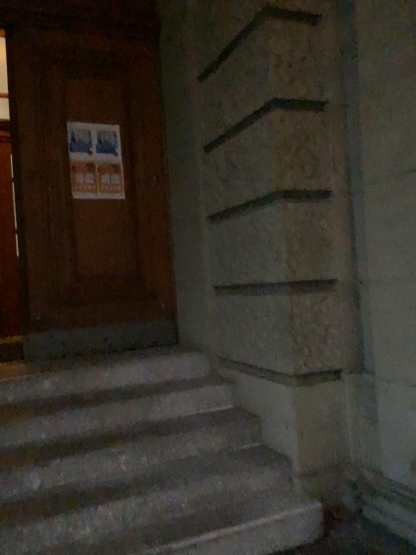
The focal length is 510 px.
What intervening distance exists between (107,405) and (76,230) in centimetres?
149

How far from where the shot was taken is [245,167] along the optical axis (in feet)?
10.3

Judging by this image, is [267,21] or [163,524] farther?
[267,21]

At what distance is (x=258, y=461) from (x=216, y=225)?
154cm

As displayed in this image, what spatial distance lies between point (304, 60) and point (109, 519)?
103 inches

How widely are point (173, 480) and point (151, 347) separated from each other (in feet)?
5.22

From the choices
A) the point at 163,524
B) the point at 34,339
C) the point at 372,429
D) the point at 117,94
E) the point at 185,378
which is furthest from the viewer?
the point at 117,94

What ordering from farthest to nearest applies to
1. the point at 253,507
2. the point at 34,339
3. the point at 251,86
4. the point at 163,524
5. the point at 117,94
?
the point at 117,94 → the point at 34,339 → the point at 251,86 → the point at 253,507 → the point at 163,524

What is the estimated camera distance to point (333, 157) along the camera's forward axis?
2.99 m

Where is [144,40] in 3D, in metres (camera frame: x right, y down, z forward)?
(-0.54, -2.00, 4.30)

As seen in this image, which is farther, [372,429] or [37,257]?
[37,257]

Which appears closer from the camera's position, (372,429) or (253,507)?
(253,507)

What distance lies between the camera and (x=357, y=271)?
9.81 ft

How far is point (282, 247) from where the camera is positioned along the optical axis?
286 cm

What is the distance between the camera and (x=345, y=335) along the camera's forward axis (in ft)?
9.75

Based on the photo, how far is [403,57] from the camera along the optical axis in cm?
243

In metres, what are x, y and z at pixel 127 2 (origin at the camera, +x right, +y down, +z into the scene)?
(-0.67, -2.27, 4.19)

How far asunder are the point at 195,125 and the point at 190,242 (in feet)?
2.88

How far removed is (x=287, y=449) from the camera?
2.91 metres

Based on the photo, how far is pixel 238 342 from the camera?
133 inches

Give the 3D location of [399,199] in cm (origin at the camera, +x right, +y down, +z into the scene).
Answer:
(92, -38, 250)

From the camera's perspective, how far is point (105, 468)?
106 inches

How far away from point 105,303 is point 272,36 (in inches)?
90.6
